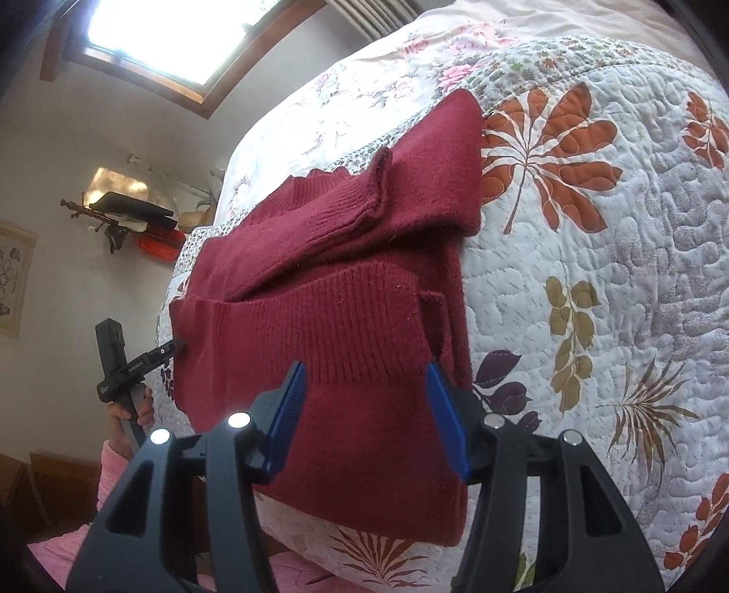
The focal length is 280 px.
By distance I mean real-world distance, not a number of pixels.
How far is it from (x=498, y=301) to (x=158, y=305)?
8.933ft

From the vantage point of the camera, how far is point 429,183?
16.1 cm

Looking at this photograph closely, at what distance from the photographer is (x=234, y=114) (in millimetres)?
1638

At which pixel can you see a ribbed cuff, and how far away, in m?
(346, 200), 0.215 m

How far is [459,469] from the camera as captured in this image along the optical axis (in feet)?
0.223

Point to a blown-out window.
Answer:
(182,41)

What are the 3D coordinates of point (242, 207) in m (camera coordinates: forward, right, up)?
(0.990, -0.490, 0.367)

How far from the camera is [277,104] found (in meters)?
1.587

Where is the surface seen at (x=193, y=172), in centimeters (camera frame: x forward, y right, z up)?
(220.2, -173.4, 128.5)

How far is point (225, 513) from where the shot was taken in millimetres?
42

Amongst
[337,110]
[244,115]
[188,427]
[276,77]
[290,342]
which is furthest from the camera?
[244,115]

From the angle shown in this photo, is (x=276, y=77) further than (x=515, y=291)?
Yes

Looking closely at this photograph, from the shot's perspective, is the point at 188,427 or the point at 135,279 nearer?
the point at 188,427

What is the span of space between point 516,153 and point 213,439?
0.770 ft

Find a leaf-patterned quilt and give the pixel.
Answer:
(614, 283)

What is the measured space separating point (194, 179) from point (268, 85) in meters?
1.438

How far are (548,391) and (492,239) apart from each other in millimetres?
109

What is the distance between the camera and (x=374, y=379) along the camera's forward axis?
16.5 cm

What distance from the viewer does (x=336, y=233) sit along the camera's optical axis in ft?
0.638

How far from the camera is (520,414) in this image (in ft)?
0.492
